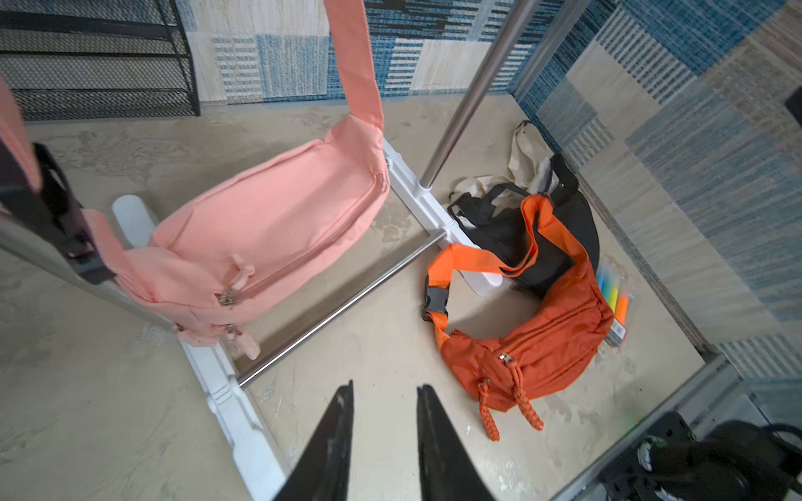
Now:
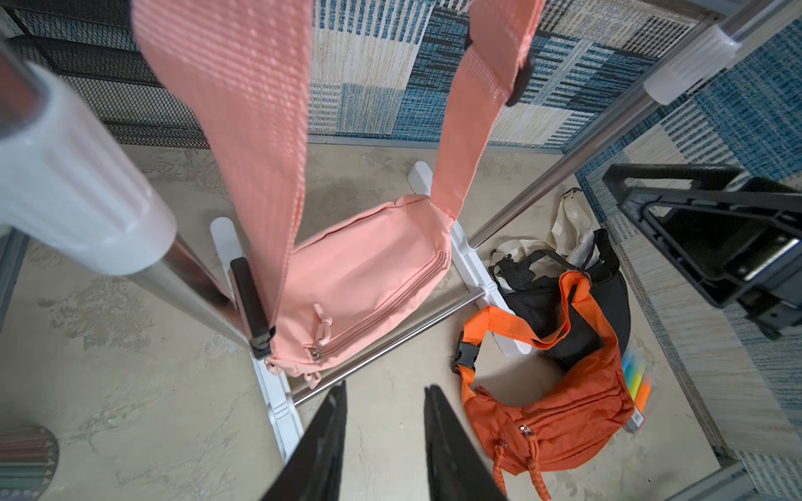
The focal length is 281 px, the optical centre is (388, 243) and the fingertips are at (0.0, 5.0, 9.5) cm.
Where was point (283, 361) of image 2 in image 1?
[169, 305]
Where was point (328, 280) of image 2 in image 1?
[252, 230]
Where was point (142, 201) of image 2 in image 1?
out of view
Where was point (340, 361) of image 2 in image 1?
[268, 310]
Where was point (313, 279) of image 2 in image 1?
[231, 230]
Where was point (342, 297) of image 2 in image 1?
[269, 244]
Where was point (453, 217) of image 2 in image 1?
[379, 126]
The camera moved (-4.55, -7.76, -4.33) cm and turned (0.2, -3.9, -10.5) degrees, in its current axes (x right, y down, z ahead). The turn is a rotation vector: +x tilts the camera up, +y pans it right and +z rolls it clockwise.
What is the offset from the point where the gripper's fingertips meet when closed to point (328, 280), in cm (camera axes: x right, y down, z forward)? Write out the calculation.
Same point in image 1: (252, 230)
Lens distortion: small
Without the rotation = (252, 230) rotated by (-0.2, 3.9, 10.5) degrees = (279, 209)
Shift in y = 209 - 280 = -71 px
Pixels from centre = 209 - 243 = -34 px
Depth = (focal length · move down - pixels from centre · move ahead) / shift = (281 · (-7.76) - (-34) · (-4.33)) / (-71) = (-2180.56 - 147.22) / (-71) = -2327.78 / (-71) = 32.8 cm
Right of the camera ≈ -6.9 cm
Down from the camera ≈ 4.1 cm
From the fingertips = (right, down, depth) - fingertips = (-6.9, 4.1, 32.8) - (0.0, 5.0, 9.5) = (-6.9, -0.9, 23.3) cm
Would closing now pinch that exact spot? no
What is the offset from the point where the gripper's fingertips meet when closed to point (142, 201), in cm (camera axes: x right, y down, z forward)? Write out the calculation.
Same point in image 1: out of view, so can't triangulate
Depth by eye ≈ 8.3 cm
Right of the camera = (x - centre x) · depth / focal length = (142 - 388) · 8.3 / 281 = -7.3 cm
Down from the camera = (y - centre y) · depth / focal length = (201 - 243) · 8.3 / 281 = -1.2 cm
From the fingertips = (right, down, depth) - fingertips = (-7.3, -1.2, 8.3) - (0.0, 5.0, 9.5) = (-7.3, -6.2, -1.2) cm
Would closing now pinch that exact spot? no
